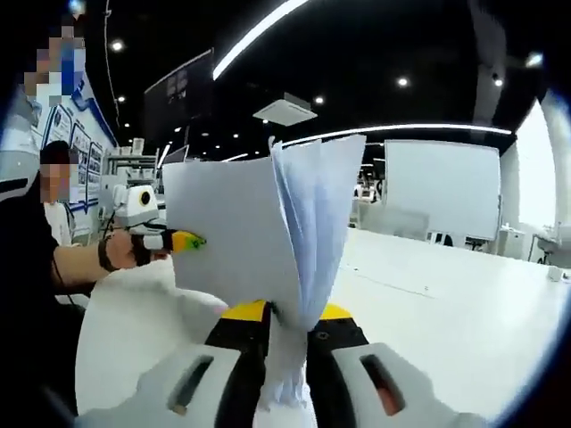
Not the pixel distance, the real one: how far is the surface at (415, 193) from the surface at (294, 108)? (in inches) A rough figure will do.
Approximately 107 inches
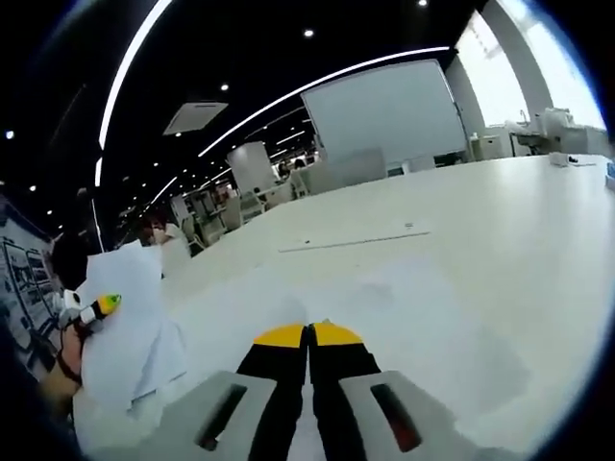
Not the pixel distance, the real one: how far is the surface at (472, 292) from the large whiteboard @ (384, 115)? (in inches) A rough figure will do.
Approximately 44 inches
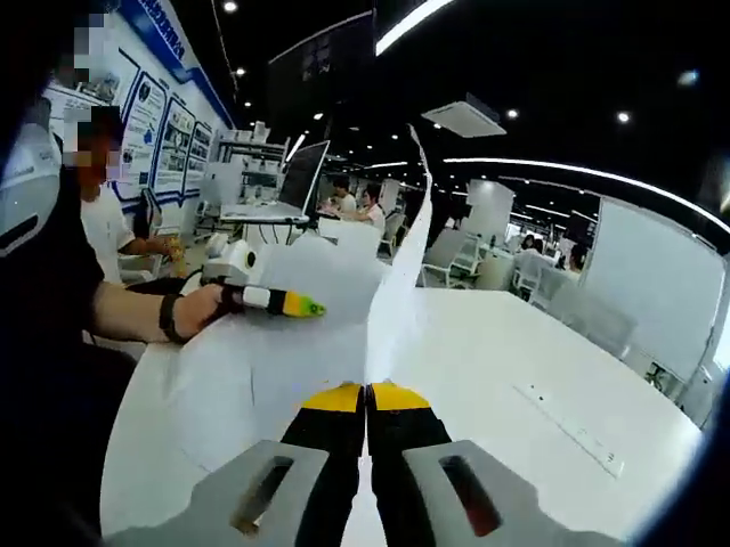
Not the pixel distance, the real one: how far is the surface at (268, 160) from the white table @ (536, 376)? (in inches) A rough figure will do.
Approximately 205 inches
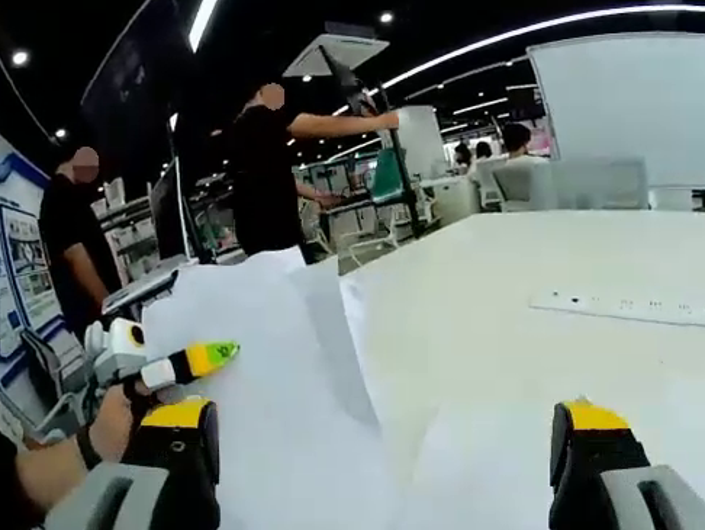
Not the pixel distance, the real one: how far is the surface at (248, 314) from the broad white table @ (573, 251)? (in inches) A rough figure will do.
Approximately 21 inches
